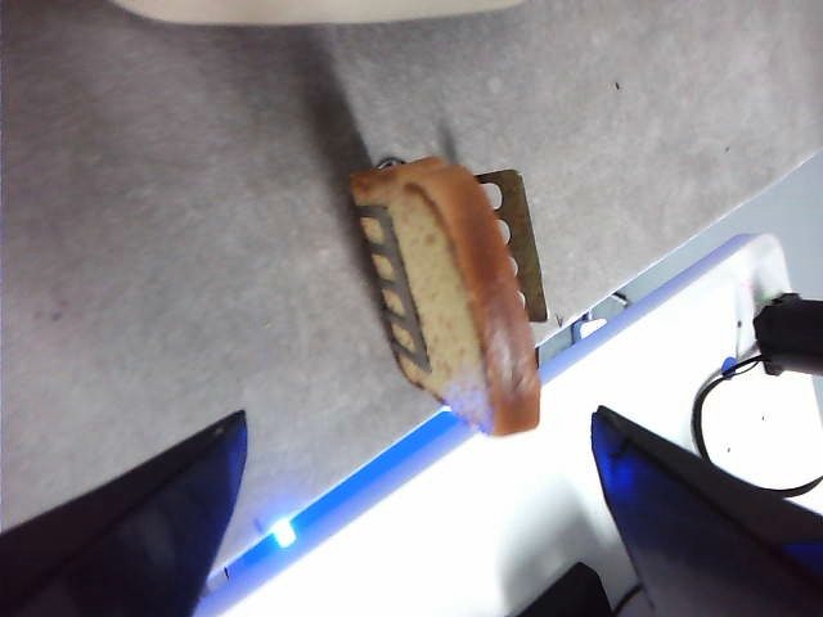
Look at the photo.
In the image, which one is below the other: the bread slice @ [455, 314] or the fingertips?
the fingertips
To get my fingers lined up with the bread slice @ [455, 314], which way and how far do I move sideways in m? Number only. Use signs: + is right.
0.013
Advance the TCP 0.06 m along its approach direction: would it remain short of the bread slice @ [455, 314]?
yes
